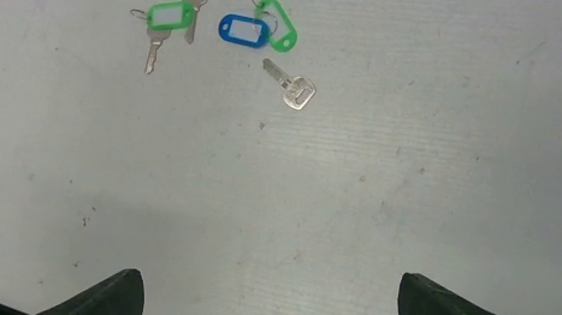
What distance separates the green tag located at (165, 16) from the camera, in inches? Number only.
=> 16.5
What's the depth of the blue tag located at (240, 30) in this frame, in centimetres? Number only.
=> 39.2
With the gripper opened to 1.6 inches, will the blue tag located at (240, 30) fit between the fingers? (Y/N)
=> Y
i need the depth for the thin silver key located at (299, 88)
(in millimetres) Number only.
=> 374
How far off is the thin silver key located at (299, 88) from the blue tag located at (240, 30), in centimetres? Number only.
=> 7.4
